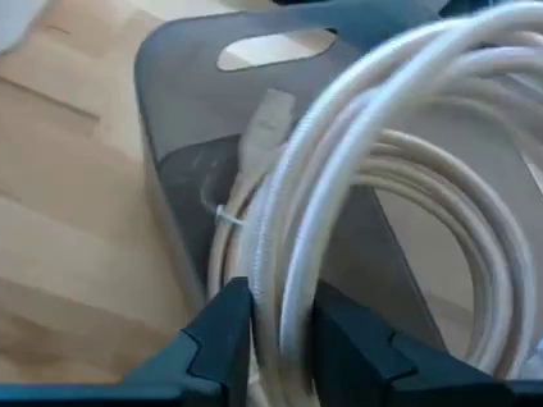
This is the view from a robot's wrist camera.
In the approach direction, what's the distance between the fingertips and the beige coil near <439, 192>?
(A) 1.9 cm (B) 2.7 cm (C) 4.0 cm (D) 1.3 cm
(C) 4.0 cm
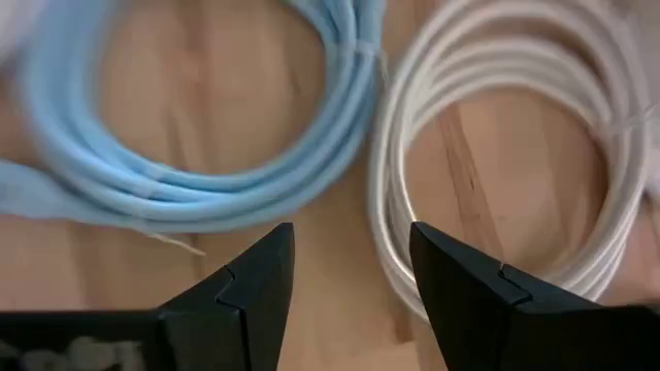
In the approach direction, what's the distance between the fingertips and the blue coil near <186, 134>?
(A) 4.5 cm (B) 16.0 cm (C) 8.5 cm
(A) 4.5 cm
